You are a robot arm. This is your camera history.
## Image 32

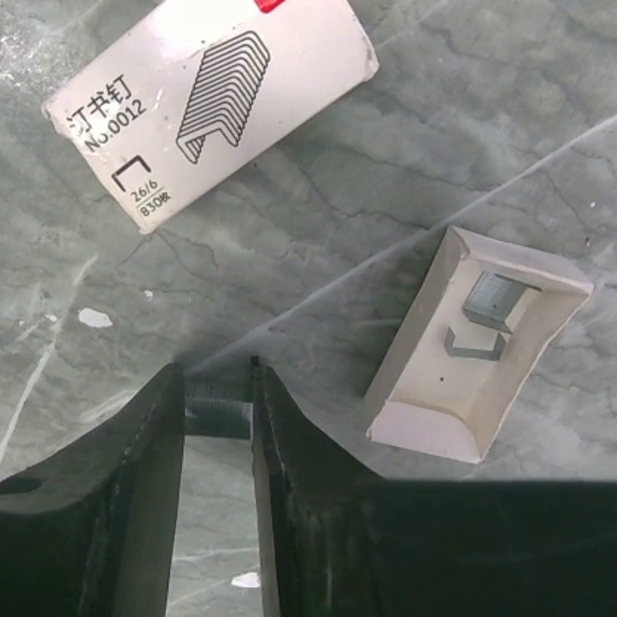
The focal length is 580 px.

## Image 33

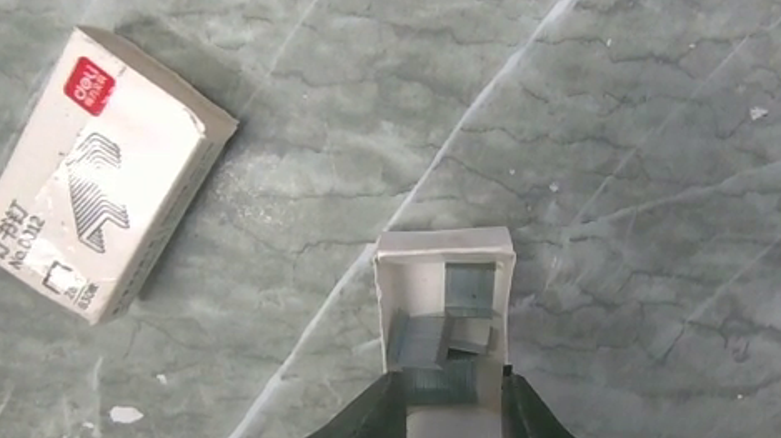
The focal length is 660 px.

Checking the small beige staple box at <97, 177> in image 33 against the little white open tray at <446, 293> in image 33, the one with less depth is the small beige staple box.
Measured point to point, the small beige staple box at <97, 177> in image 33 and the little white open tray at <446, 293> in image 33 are 77 mm apart.
